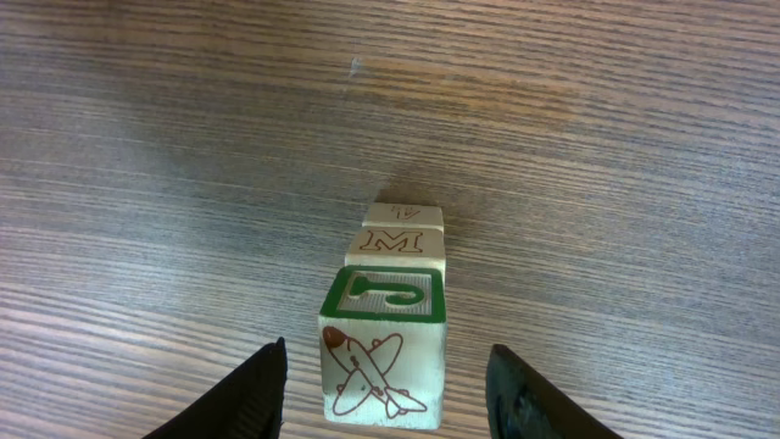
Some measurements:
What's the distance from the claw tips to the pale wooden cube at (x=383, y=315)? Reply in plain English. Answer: Roughly 1.6 cm.
